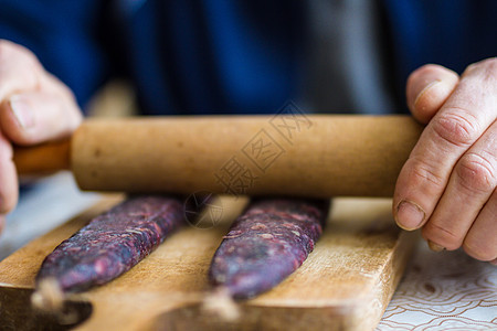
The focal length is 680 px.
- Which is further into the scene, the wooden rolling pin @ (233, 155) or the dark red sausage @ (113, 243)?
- the wooden rolling pin
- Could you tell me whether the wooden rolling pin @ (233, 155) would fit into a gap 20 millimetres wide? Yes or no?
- no
